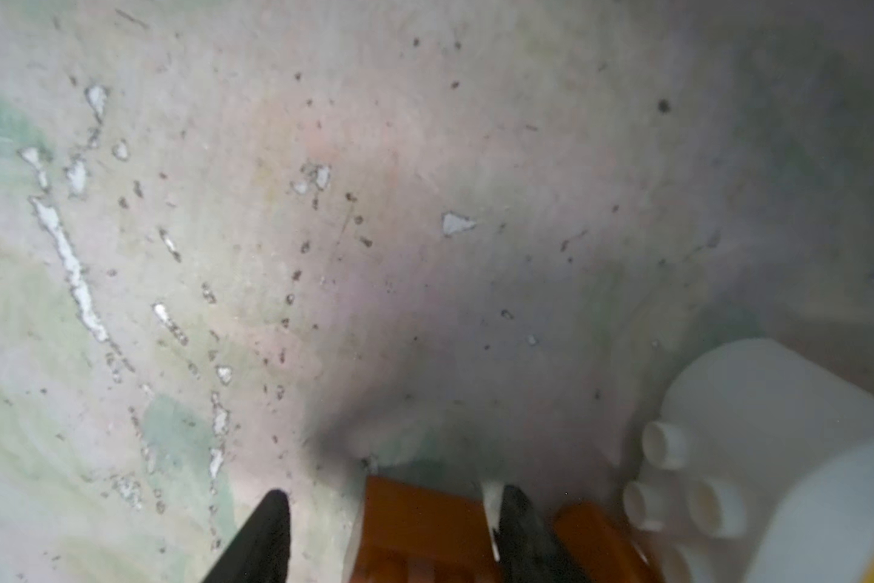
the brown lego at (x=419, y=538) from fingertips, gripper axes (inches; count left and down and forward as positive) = -0.3, 0.1, -0.2
